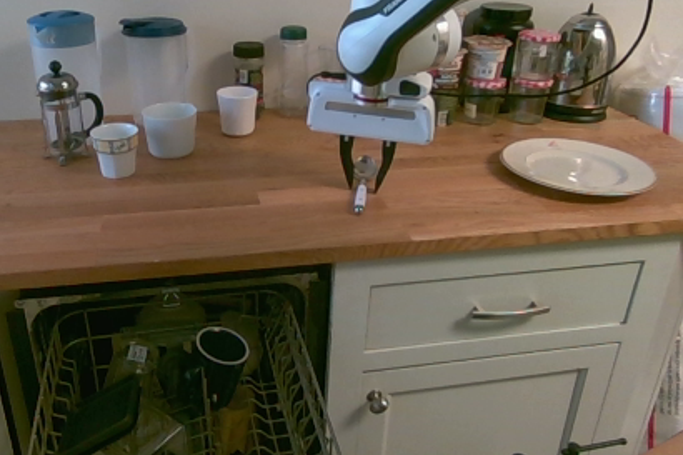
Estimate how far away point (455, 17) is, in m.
0.892
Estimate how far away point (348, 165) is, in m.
1.092
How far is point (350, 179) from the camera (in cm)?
110.1
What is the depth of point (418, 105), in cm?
99.3
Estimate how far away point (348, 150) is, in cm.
108.0
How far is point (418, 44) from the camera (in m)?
0.859
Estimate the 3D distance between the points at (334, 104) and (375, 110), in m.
0.066
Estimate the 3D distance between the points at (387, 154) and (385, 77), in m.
0.224
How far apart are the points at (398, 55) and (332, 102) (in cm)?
22.0
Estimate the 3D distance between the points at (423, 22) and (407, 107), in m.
0.243
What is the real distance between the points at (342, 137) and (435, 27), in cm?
25.7
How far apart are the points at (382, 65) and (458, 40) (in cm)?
13.4
